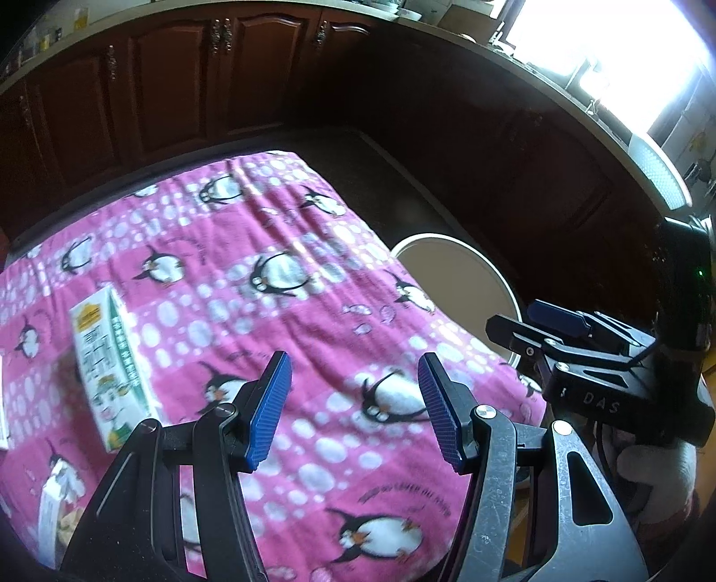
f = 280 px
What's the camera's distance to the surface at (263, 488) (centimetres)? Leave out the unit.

14.5

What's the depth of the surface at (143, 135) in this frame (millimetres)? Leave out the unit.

723

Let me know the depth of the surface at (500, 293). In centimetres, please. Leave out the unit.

45.6

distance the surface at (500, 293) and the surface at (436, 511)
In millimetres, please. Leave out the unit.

417

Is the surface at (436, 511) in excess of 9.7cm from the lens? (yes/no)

yes

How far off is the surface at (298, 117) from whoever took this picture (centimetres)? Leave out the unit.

113.8

